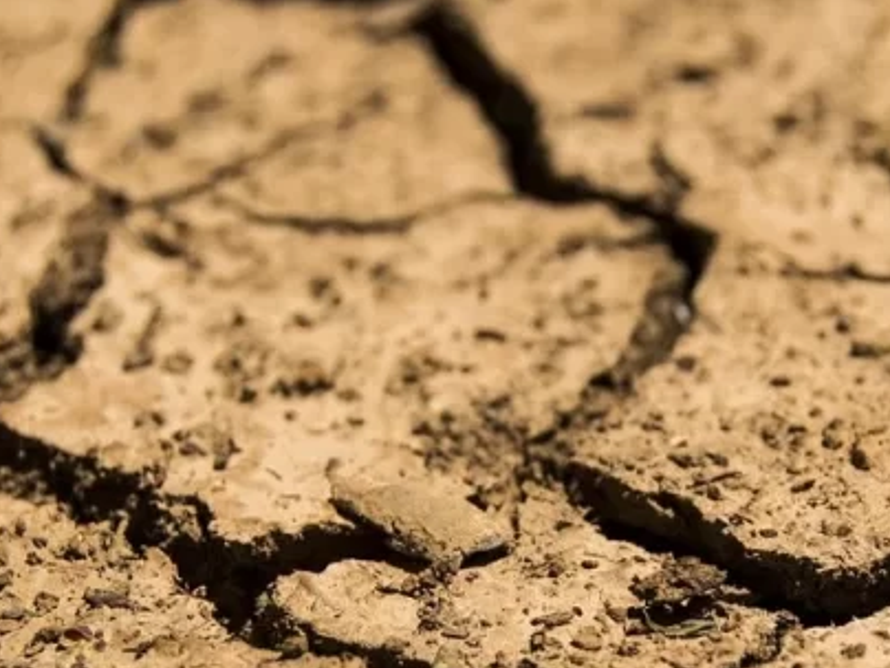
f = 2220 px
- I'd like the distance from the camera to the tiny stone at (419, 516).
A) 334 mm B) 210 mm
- A
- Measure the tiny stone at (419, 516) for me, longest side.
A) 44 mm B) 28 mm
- B
